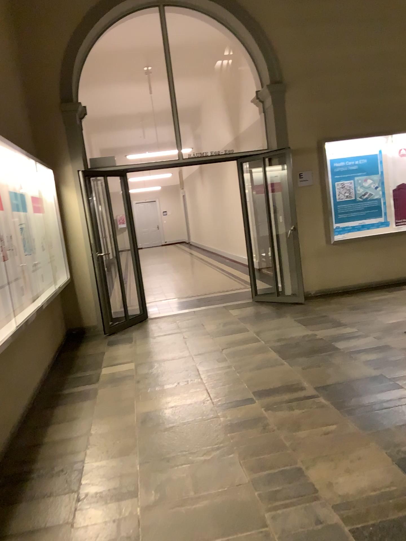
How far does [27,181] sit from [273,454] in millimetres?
3239

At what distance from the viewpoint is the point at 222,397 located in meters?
3.43

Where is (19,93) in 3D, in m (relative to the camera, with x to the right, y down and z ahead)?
(-1.91, -1.79, 4.68)

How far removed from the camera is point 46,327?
14.7 ft

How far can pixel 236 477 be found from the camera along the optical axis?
240cm

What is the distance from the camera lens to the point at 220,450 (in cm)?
269

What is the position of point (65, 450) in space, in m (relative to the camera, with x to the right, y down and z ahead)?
(-0.89, 1.21, 2.92)

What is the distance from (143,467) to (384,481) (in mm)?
1305

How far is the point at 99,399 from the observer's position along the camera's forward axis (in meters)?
3.67

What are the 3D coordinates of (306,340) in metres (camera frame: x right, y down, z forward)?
(1.05, 0.76, 4.52)

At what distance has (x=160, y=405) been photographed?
11.2 feet

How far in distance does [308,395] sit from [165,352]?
5.95ft

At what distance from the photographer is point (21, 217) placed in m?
3.93

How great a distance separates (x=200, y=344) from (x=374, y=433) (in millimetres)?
2370

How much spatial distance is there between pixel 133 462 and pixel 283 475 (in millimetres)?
894

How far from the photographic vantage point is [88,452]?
285 cm

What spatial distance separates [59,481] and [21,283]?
175 centimetres

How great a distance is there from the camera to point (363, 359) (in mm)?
3818
